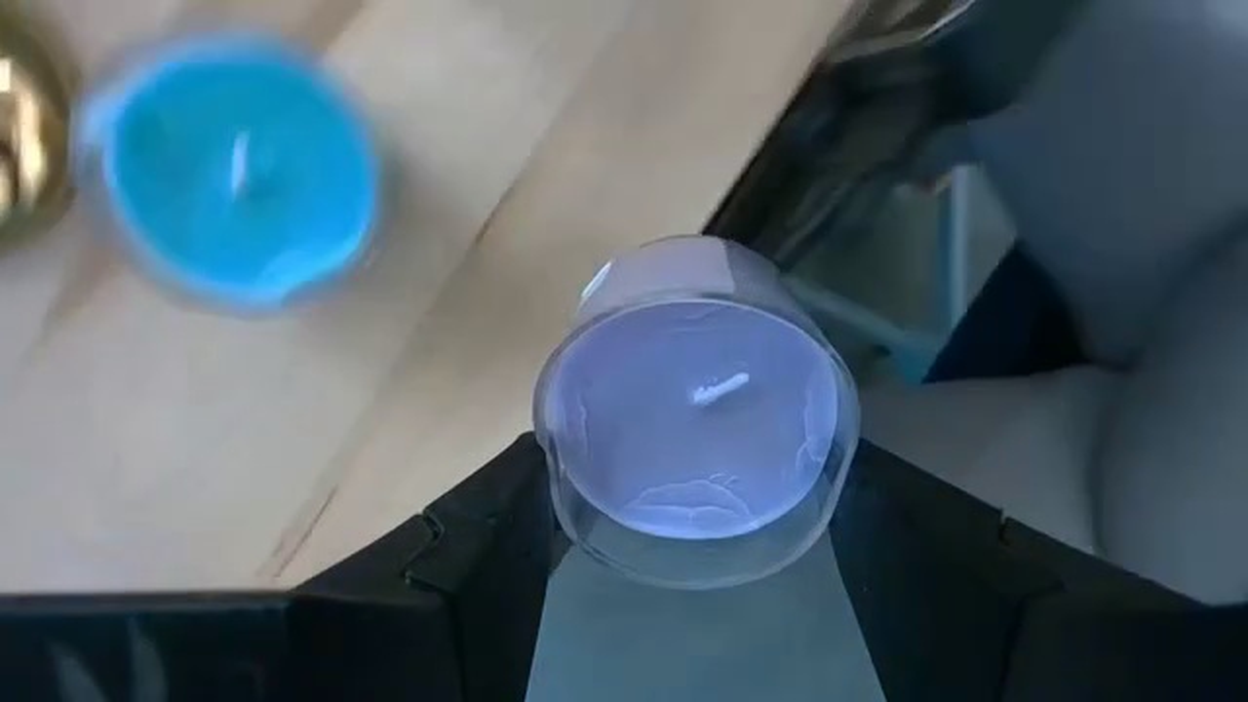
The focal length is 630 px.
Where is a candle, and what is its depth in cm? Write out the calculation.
Pixel: (223, 135)
Opposite edges: (117, 227), (352, 109)
Apparent size = √((352 − 117)² + (227 − 109)²) = 263 px
Real size ≈ 4.9 cm
Distance from the camera = focal length × real size ÷ apparent size = 630 × 4.9 ÷ 263 = 11.7 cm
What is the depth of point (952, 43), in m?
0.133
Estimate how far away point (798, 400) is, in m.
0.095
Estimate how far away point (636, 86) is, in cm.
17.1
